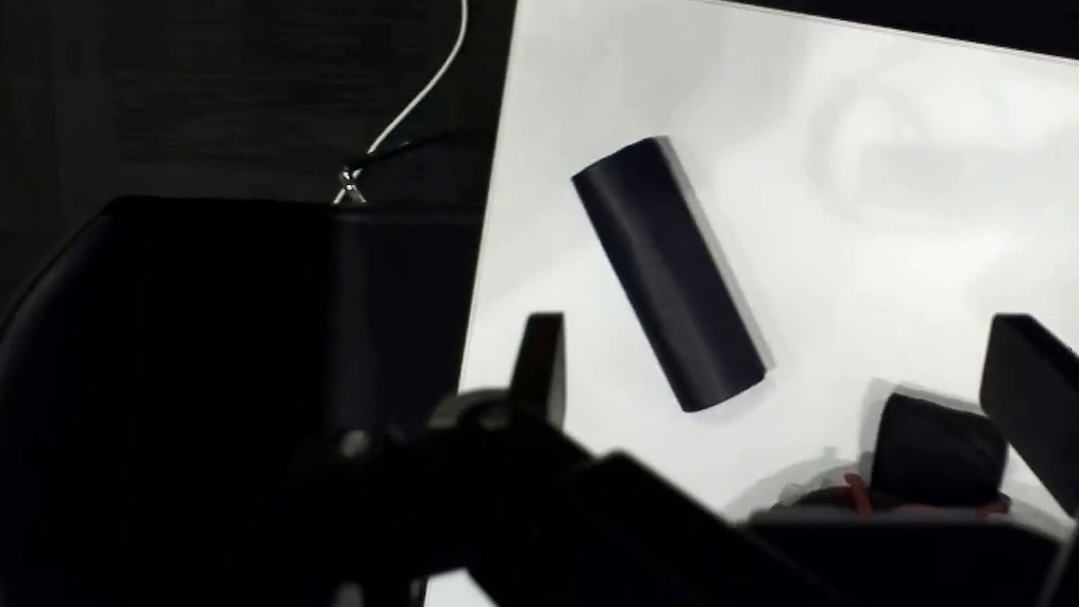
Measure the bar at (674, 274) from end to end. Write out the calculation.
Physical size ≈ 16.7 cm
Opposite edges: (616, 152), (733, 396)
Size in pixels = √((733 − 616)² + (396 − 152)²) = 271 px
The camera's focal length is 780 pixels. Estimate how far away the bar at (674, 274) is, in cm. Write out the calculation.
Depth = focal length × physical size / size in pixels = 780 × 16.7 / 271 = 48.1 cm
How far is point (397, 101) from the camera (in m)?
1.279
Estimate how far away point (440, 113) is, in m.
1.265
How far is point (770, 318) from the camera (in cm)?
50.0
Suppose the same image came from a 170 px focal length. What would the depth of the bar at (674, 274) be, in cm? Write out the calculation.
Depth = focal length × physical size / size in pixels = 170 × 16.7 / 271 = 10.5 cm
